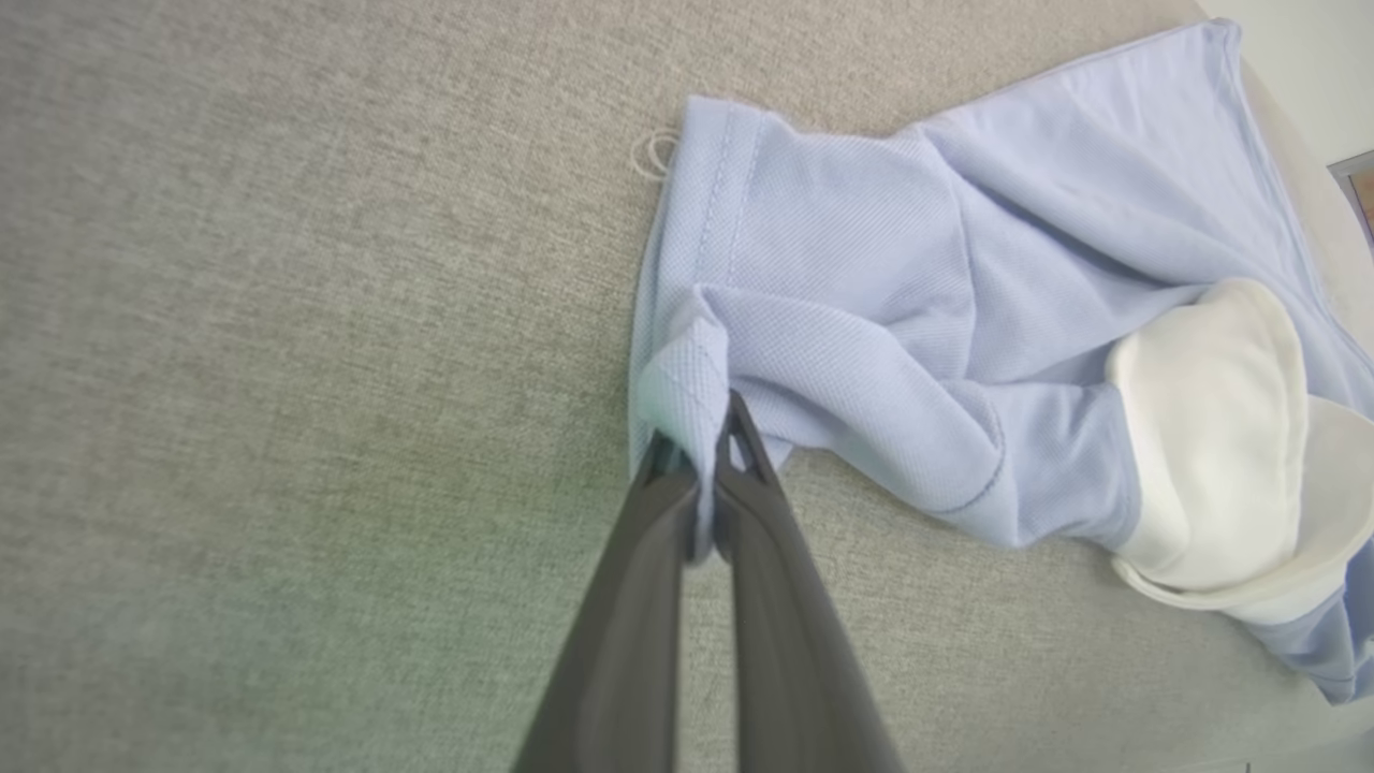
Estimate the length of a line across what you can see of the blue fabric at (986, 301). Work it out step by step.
Real size: about 12.7 cm
Endpoints: (958, 109), (1022, 545)
Size in the image = sqrt((1022 - 958)^2 + (545 - 109)^2) = 441 px
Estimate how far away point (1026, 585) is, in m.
0.16
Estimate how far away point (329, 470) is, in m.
0.09
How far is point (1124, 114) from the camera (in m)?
0.19
